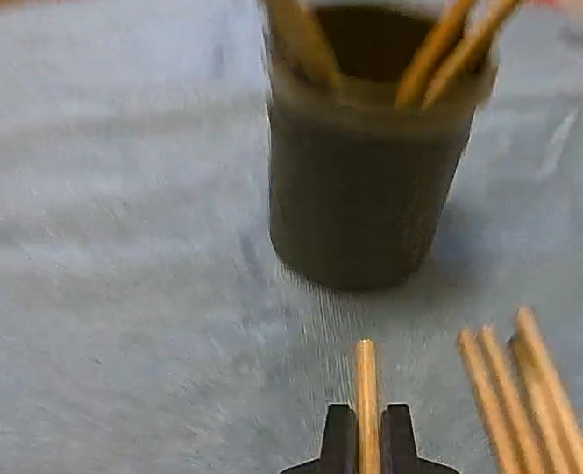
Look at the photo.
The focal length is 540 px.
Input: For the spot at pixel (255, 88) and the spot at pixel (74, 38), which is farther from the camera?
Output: The spot at pixel (74, 38).
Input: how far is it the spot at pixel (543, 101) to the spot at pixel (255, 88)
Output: 195 millimeters.
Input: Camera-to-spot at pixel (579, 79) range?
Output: 368 millimeters.
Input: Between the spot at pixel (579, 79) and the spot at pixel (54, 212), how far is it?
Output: 377 millimeters.
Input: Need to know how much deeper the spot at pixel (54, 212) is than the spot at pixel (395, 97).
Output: 96 millimeters.
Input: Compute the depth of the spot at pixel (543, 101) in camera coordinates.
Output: 337 millimeters.
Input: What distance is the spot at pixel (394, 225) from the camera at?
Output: 202 millimeters.
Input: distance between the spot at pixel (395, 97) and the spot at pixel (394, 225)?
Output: 57 millimeters.
